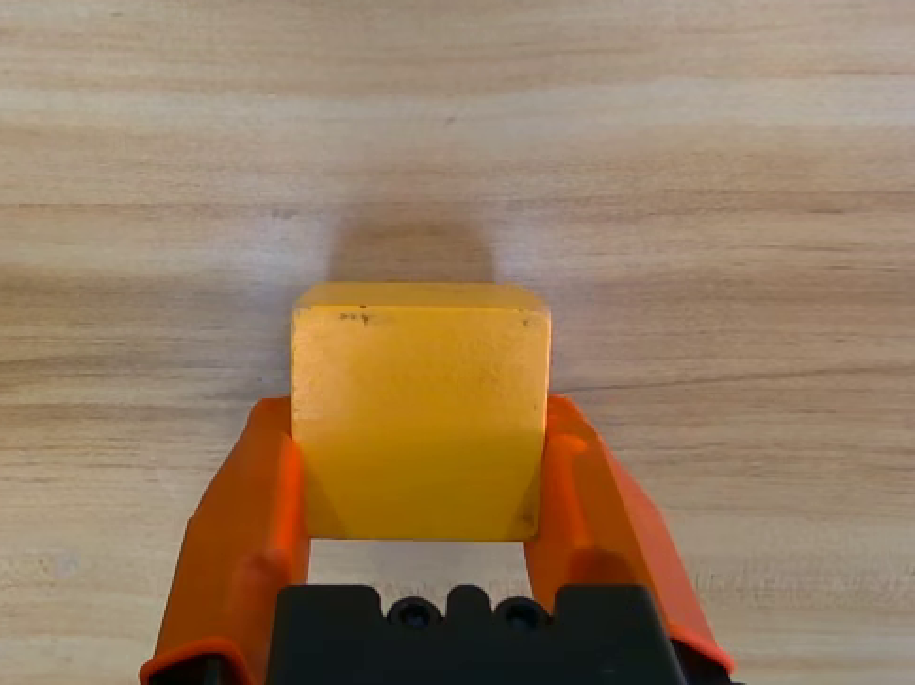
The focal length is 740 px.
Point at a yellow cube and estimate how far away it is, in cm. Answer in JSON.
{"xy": [417, 378], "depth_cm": 11.7}
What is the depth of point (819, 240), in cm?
16.0
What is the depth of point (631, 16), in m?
0.147
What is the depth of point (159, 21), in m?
0.147
